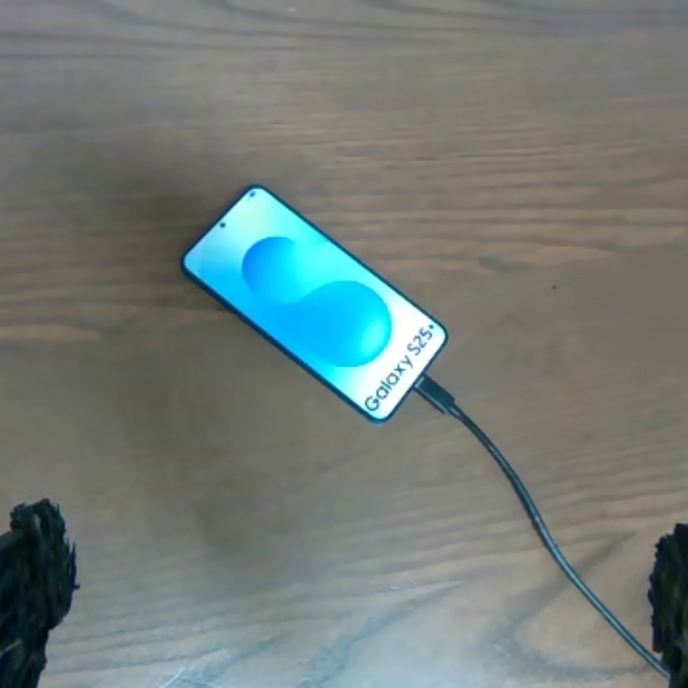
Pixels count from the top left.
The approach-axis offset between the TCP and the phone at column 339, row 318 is eleven inches.
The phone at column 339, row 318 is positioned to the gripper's left.
